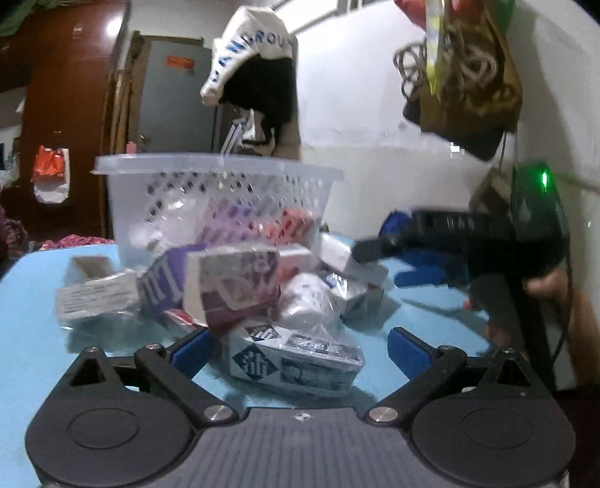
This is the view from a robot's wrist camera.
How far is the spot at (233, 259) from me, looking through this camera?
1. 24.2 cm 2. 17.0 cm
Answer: 2. 17.0 cm
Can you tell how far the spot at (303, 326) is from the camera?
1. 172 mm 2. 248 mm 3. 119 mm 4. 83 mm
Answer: 1. 172 mm
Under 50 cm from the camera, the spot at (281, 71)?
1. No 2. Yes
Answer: 1. No
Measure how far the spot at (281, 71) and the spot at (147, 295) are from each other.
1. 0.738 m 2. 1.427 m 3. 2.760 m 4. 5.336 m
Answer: 2. 1.427 m
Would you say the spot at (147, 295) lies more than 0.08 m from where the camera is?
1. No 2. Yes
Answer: 2. Yes
